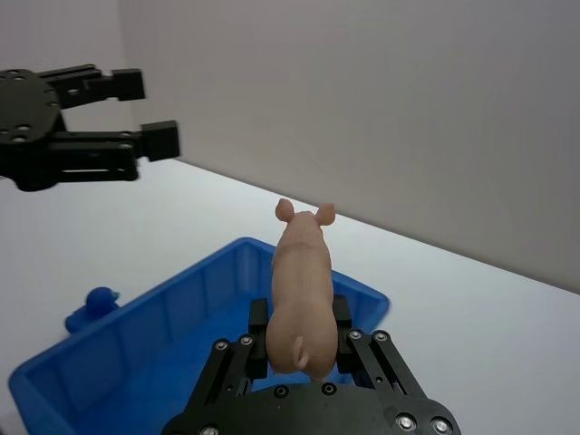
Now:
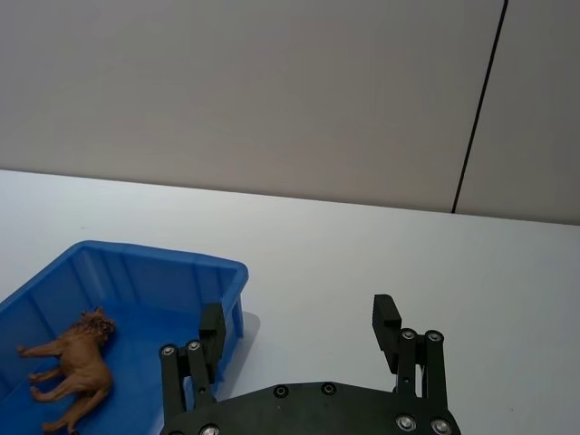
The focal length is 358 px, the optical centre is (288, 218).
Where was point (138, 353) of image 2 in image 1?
hidden
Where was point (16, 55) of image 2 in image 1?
[220, 76]
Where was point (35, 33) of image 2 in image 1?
[239, 61]
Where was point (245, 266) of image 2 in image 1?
[387, 299]
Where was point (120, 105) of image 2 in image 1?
[288, 127]
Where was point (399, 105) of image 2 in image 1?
out of view
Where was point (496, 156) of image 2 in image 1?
out of view
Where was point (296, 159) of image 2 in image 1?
[444, 207]
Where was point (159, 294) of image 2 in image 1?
hidden
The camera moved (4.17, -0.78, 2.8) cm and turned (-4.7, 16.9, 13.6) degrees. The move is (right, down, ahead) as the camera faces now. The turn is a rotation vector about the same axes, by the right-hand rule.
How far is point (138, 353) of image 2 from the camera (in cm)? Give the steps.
Same point in image 1: hidden, so can't triangulate
Depth by eye ≈ 32.0 cm
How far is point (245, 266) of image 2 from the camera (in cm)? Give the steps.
Same point in image 1: (387, 299)
Lens distortion: small
Corrected for the turn = (387, 299) rotated by (4.7, -16.9, -13.6) degrees = (291, 254)
Shift in x = 291 - 245 = 46 px
Pixels from centre = 291 - 288 = 3 px
Depth = (focal length * move right - pixels from centre * move ahead) / shift = (358 * 4.17 - 3 * 2.8) / 46 = (1492.86 - 8.4) / 46 = 1484.46 / 46 = 32.3 cm
